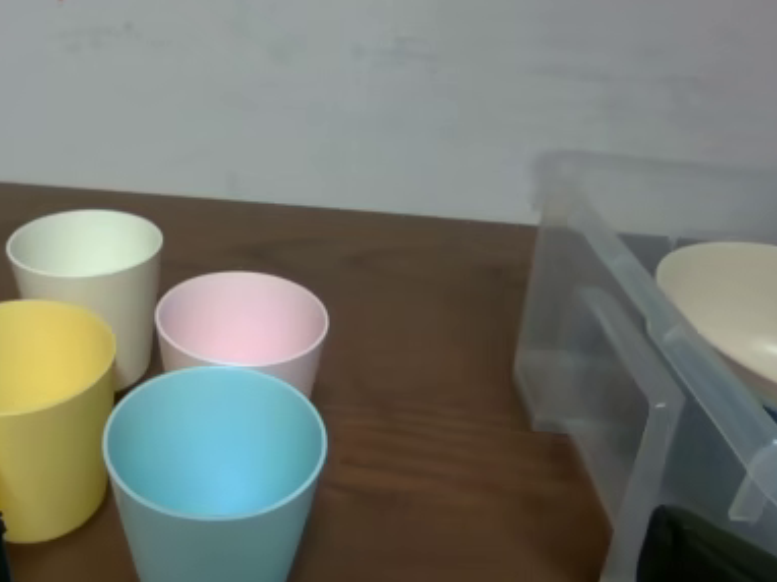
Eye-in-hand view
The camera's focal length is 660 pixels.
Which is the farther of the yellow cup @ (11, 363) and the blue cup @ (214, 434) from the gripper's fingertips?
the yellow cup
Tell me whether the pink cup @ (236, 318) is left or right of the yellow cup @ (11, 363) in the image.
right
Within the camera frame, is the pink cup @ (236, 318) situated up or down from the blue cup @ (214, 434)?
up
